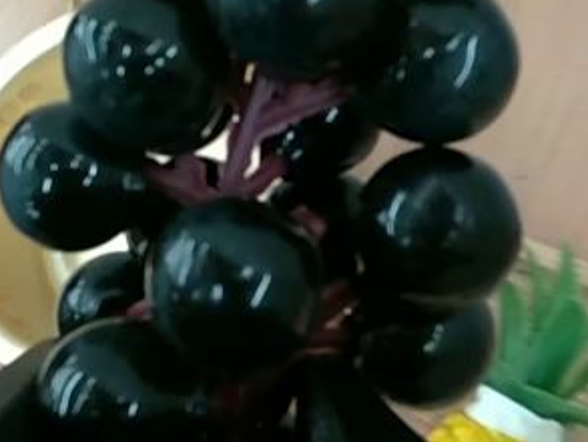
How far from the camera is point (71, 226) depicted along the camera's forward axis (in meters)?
0.104

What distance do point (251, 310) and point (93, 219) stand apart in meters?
0.027

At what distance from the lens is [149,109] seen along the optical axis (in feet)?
0.314

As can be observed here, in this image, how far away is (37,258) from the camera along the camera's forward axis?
1.191 ft

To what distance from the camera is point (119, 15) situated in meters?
0.094

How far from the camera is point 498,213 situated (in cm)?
10.2

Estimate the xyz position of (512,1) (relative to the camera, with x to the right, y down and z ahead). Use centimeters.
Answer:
(10.5, -10.6, 37.0)

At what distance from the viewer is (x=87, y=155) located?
0.101 metres

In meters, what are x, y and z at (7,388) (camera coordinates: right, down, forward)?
(-0.037, 0.021, 0.100)

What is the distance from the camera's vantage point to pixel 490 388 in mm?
272

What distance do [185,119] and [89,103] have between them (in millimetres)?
12

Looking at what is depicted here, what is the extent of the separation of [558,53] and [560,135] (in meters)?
0.041

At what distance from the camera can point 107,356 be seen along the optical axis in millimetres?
99

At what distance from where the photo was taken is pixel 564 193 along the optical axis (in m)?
0.339

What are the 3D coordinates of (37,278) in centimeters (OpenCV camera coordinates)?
(-11.8, 2.6, 35.6)
